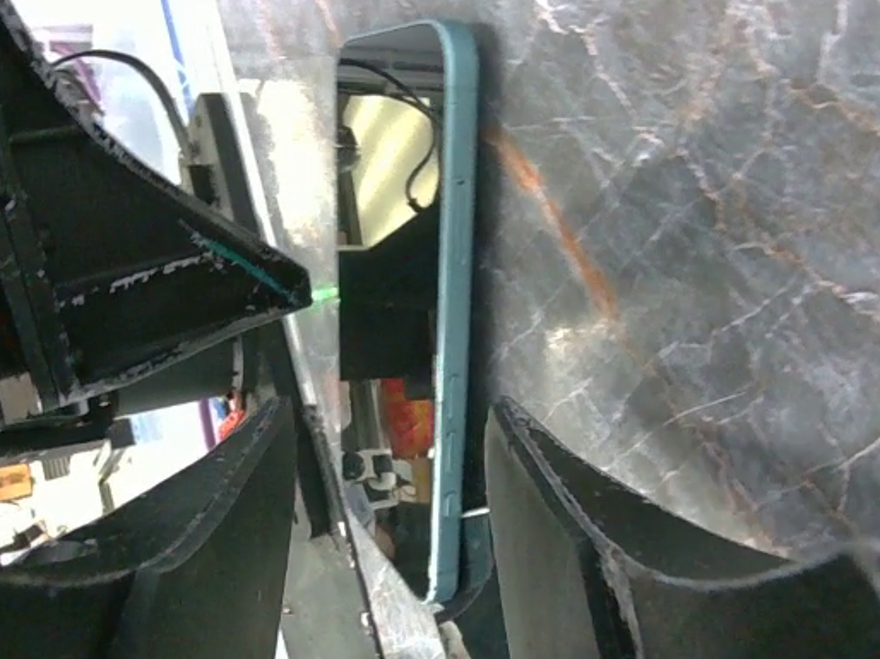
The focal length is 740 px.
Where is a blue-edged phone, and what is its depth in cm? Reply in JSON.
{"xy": [404, 65], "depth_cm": 17.7}
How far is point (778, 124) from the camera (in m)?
0.107
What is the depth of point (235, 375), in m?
0.318
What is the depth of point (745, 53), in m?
0.109
